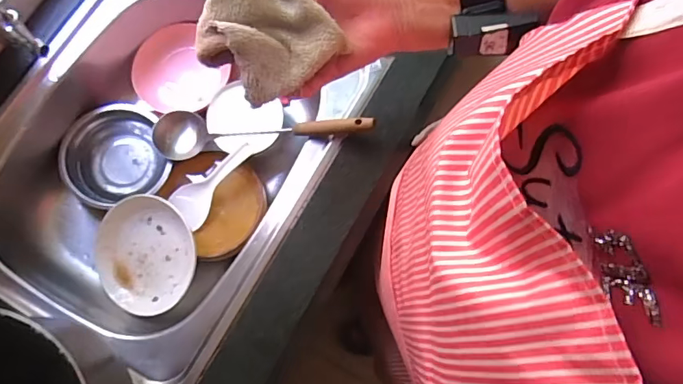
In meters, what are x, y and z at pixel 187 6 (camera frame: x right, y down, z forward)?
(-0.218, -0.262, 0.678)

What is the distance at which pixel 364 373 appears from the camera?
1289 mm

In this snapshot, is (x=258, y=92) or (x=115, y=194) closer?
(x=258, y=92)

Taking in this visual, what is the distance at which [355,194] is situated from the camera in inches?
22.29

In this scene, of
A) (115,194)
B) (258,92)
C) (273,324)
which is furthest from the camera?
(115,194)

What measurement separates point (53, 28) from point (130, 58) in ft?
0.339

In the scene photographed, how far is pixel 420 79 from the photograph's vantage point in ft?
1.970

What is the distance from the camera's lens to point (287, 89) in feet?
1.325

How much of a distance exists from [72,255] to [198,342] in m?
0.252

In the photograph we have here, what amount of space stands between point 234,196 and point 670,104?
1.859 feet

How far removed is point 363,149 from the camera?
59.0cm

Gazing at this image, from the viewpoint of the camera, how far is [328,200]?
0.564 m

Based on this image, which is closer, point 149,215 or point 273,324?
point 273,324

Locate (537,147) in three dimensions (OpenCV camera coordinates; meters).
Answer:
(0.098, -0.022, 0.239)

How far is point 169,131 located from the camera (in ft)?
2.184

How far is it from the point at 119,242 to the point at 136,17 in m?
0.312

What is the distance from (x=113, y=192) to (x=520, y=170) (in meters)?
0.598

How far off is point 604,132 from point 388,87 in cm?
41.2

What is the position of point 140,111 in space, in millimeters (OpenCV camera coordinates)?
(-290, -116, 691)

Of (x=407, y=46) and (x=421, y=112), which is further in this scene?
(x=421, y=112)

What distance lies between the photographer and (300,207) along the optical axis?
56.8 centimetres

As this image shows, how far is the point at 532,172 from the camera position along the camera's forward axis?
0.244 m

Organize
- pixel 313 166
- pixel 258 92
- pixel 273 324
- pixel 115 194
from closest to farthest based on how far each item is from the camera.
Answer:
pixel 258 92 < pixel 273 324 < pixel 313 166 < pixel 115 194
